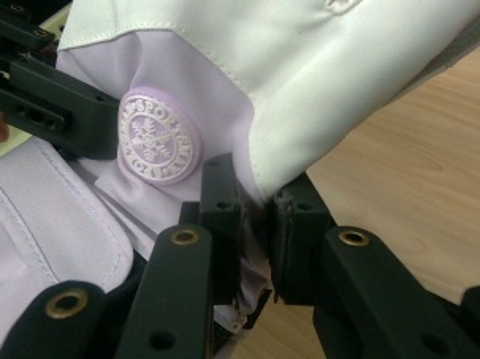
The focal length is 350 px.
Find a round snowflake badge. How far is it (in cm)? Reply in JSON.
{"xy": [157, 139], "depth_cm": 9.9}
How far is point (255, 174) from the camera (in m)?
0.09
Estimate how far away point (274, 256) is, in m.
0.09
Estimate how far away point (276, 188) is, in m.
0.09
